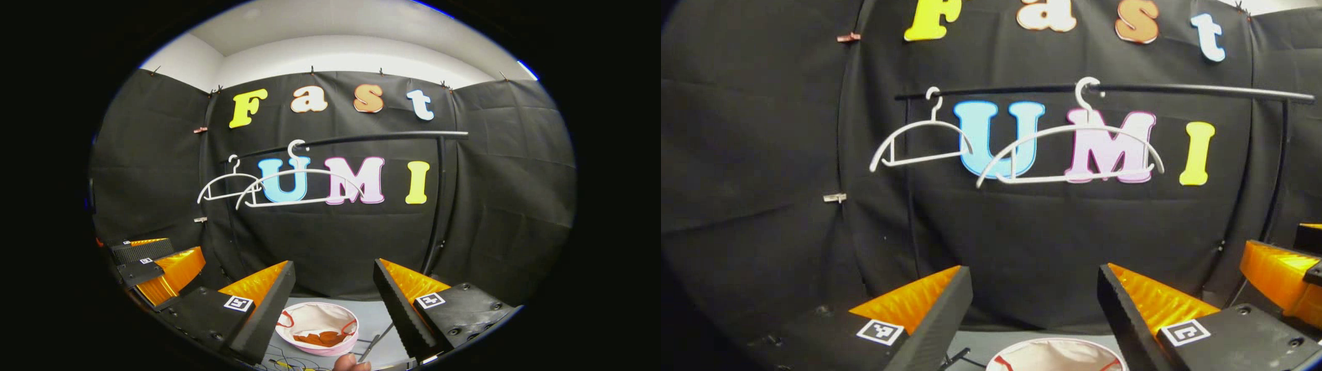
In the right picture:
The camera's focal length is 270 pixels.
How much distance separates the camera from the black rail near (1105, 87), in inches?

15.2 in

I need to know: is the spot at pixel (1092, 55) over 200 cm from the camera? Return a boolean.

false

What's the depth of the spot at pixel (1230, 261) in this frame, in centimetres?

88.7 cm

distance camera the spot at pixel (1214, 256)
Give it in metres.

0.977 m

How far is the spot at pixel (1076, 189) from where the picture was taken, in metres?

0.954 m

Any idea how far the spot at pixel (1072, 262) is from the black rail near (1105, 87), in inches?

34.3 in

